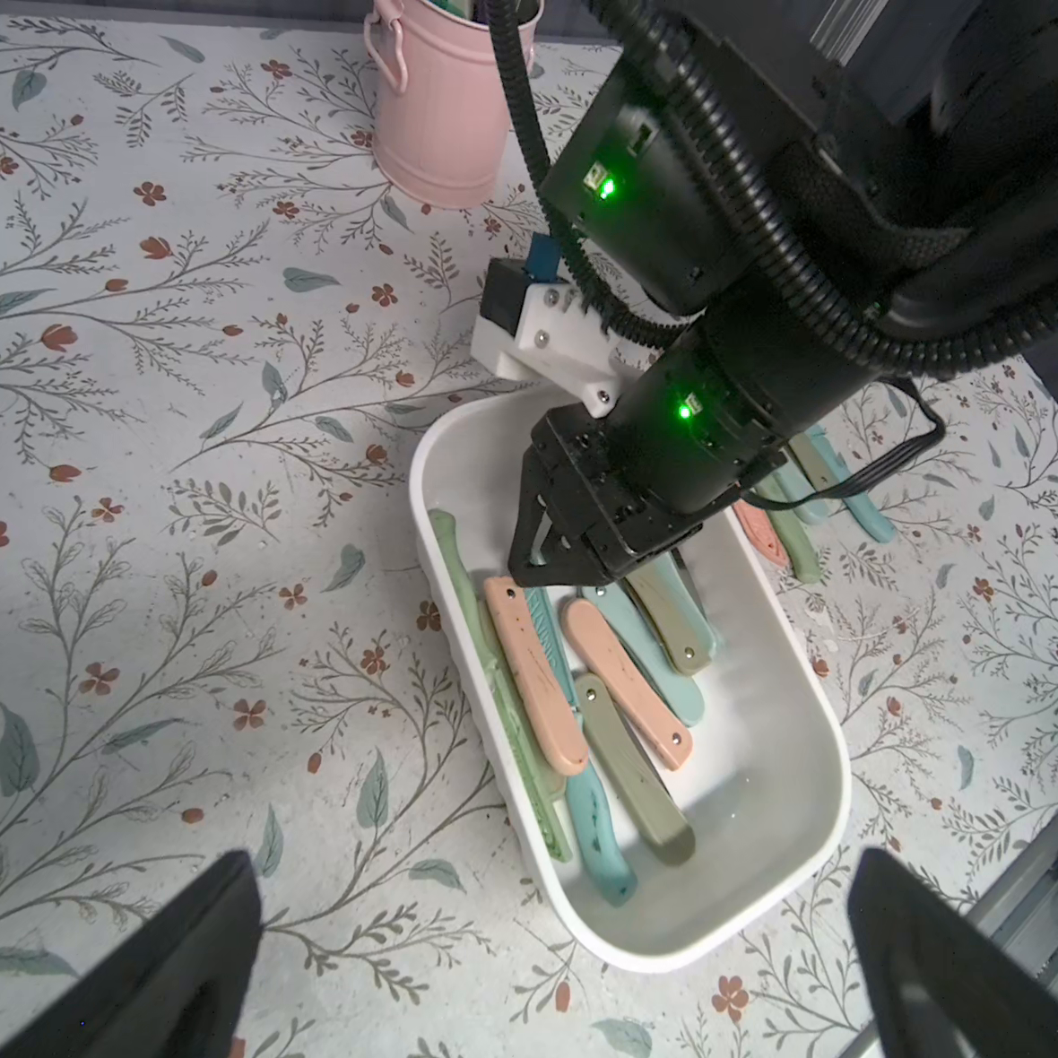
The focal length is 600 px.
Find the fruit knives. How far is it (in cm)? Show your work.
Pixel: (533, 671)
Edge pixels: (499, 578), (574, 775)
Apparent span = sqrt((574 - 499)^2 + (775 - 578)^2) = 211 px
Real span: about 9.9 cm
Distance from the camera = focal length * real span / apparent span = 600 * 9.9 / 211 = 28.2 cm
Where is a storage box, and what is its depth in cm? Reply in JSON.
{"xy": [746, 793], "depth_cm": 32.3}
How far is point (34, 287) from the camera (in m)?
0.316
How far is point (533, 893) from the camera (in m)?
0.283
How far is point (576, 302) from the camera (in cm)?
26.2
